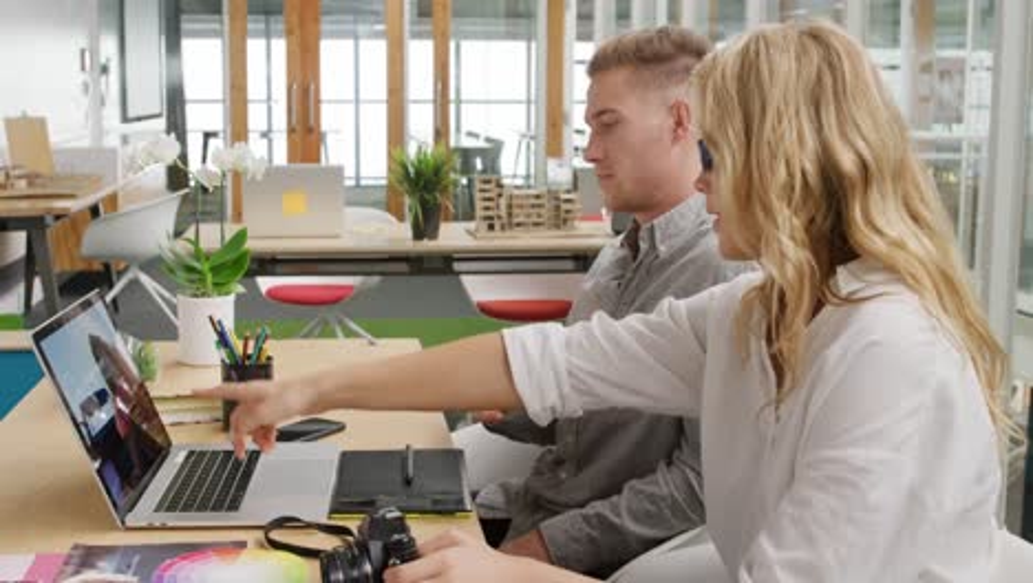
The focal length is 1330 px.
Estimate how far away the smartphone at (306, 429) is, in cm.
226.0
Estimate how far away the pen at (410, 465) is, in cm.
197.3
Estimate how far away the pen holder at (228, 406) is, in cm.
230.3
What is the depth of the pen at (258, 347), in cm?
233.4
